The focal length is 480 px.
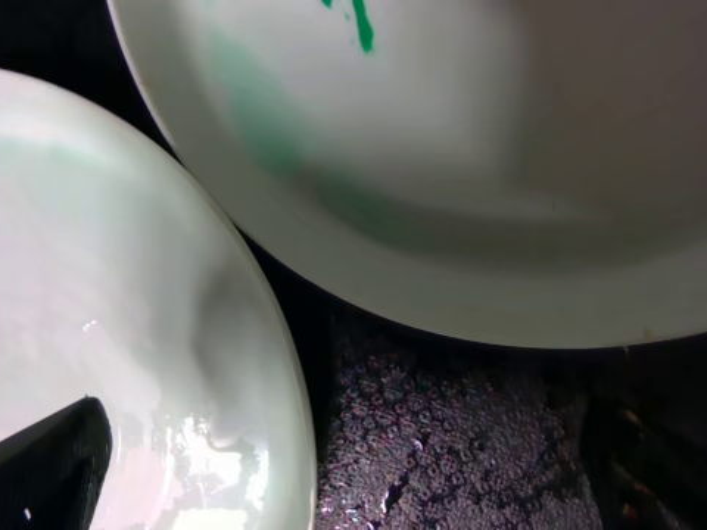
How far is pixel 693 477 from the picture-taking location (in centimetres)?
6.8

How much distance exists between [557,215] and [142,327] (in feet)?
0.34

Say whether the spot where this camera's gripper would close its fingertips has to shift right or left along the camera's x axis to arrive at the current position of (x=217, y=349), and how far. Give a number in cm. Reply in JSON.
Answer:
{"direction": "left", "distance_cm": 2.9}

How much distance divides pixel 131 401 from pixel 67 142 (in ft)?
0.22

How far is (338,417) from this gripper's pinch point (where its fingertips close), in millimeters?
25

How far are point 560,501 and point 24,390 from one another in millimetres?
139

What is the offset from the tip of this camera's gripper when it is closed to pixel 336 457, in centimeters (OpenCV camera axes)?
(-0.1, 1.4, 2.5)

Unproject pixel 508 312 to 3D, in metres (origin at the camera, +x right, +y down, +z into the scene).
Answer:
(0.031, 0.010, 0.097)

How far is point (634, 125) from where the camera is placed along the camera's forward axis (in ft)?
0.35

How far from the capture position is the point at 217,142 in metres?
0.11

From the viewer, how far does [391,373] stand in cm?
11.8

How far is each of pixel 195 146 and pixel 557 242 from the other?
0.08 m

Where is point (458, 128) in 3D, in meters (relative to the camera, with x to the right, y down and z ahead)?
(0.024, -0.031, 0.110)

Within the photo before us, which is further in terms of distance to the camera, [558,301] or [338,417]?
[338,417]

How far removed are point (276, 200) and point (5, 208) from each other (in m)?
0.07

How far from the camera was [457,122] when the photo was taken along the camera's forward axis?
0.360 feet

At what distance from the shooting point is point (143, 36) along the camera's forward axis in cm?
10.4

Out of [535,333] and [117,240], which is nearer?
[535,333]

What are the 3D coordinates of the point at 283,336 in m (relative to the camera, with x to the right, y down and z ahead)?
(-0.016, 0.016, 0.106)

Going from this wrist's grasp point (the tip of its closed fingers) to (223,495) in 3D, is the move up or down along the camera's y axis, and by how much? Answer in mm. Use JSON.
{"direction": "down", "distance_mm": 22}

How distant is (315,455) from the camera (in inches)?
4.73

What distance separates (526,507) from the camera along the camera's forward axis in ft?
0.38

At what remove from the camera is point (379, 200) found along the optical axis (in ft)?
0.37

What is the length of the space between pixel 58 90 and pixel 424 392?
11.1 centimetres
